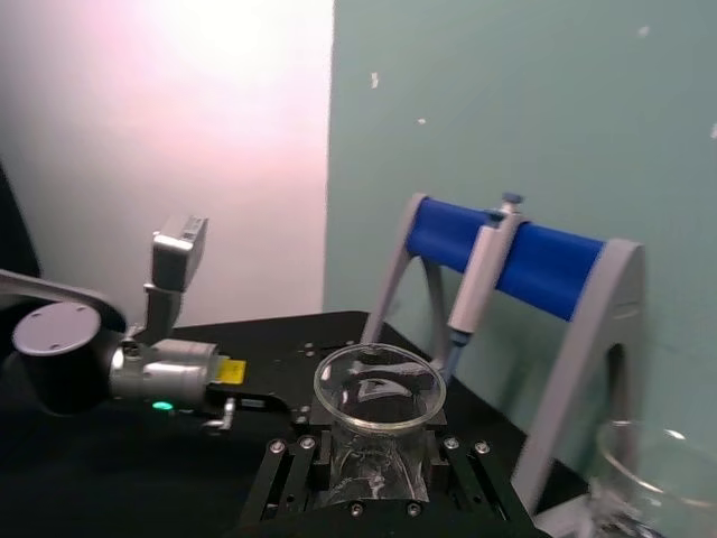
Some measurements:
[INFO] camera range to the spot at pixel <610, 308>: 32.5 centimetres.
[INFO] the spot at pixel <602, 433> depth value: 36.0 centimetres.
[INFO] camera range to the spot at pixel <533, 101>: 50.3 centimetres.
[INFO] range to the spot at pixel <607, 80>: 42.0 centimetres.
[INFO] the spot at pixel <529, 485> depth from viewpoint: 35.2 centimetres.
